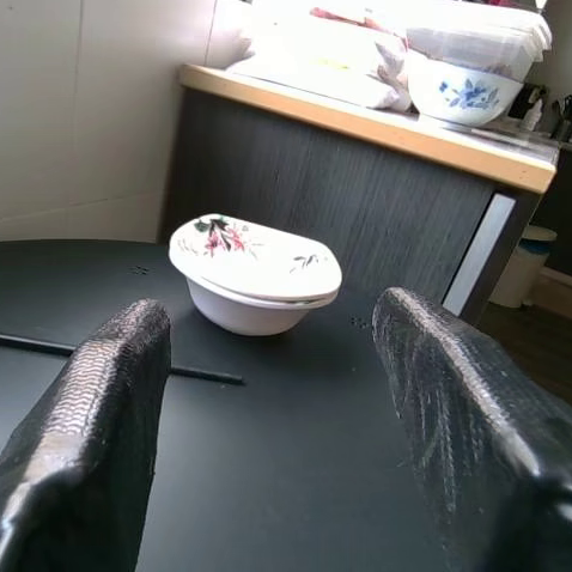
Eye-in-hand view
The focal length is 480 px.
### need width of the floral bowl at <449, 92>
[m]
Around 0.055m across.

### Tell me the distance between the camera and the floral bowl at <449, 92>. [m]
I'd say 0.503m.

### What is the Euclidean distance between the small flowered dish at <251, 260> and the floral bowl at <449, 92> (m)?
That's roughly 0.280m.

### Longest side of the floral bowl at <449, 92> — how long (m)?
Estimated 0.106m.

